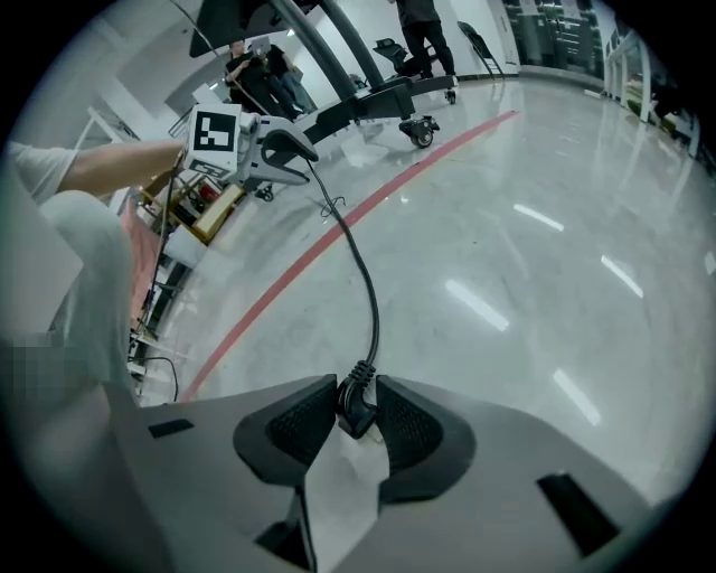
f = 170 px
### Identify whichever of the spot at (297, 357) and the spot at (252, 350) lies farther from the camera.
spot at (252, 350)

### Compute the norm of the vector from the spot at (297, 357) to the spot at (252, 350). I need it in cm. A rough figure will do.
8

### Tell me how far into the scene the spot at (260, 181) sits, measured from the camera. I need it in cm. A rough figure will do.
45

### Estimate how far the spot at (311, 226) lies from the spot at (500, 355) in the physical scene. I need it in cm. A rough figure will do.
29

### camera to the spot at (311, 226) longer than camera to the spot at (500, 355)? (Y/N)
Y.

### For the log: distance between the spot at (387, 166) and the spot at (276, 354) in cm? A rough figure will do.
35

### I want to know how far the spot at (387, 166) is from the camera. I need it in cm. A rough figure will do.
27

